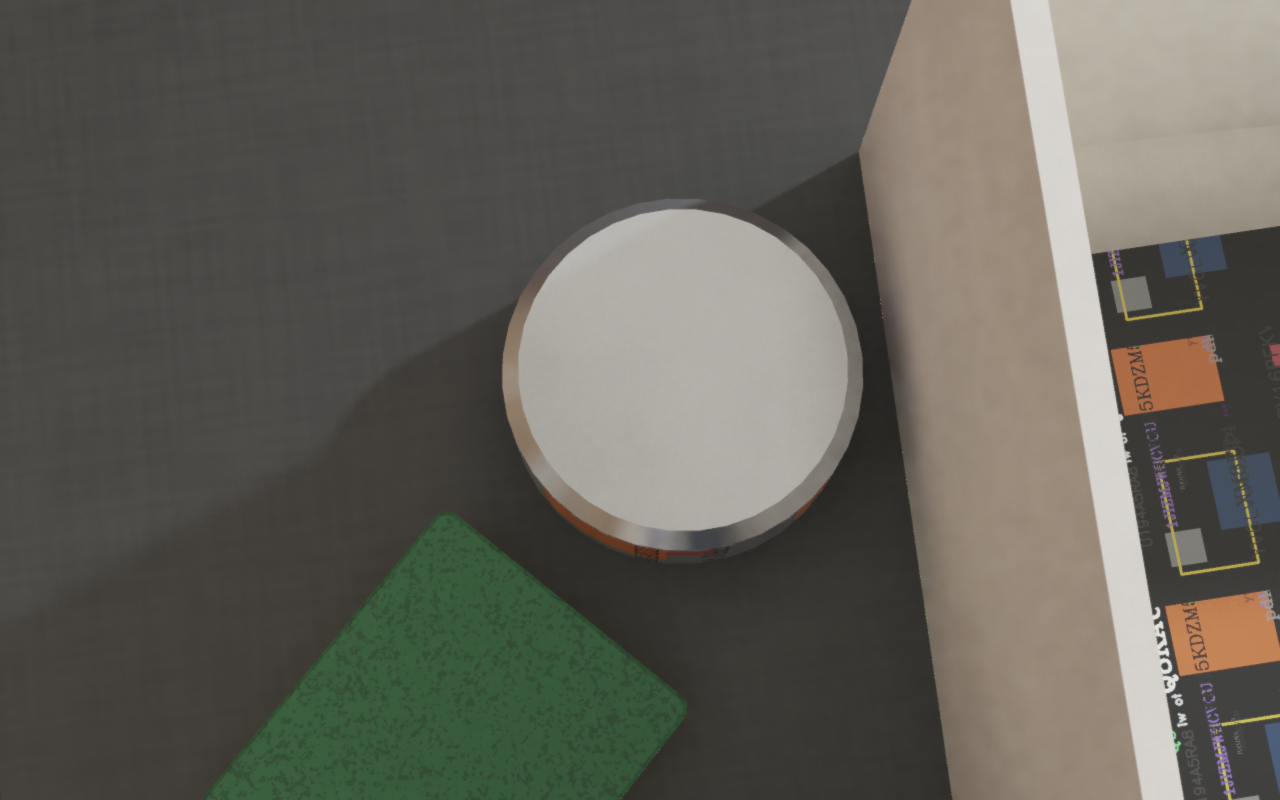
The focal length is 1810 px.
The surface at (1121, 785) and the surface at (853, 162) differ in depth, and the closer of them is the surface at (1121, 785).
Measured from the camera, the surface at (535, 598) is 41.7 centimeters away.
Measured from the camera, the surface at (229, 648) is 44.4 centimeters away.
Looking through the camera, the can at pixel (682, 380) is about 42.1 centimeters away.
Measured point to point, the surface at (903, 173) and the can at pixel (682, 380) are 6.9 centimeters apart.
